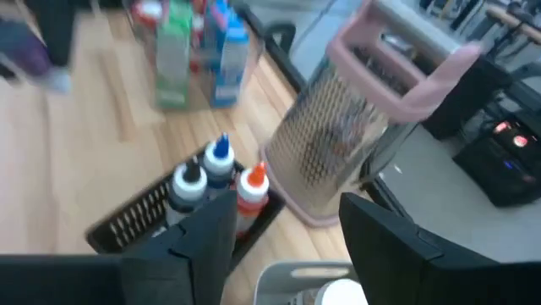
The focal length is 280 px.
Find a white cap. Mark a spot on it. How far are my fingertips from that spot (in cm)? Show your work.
Where the fingertips would meet: pixel (295, 201), depth: about 10.9 cm
White cap: pixel (188, 191), depth: about 22.8 cm
Ahead = object depth - fingertip depth = 22.8 - 10.9 = 11.9 cm
Right of the fingertips: about -7.6 cm
Down from the fingertips: about 1.2 cm
Total distance = sqrt(ahead^2 + right^2 + down^2) = sqrt(11.9^2 + (-7.6)^2 + 1.2^2) = 14.2 cm
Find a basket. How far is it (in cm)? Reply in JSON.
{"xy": [127, 228], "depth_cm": 25.8}
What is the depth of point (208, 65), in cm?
36.7
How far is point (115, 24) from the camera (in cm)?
49.7
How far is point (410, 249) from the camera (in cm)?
6.3
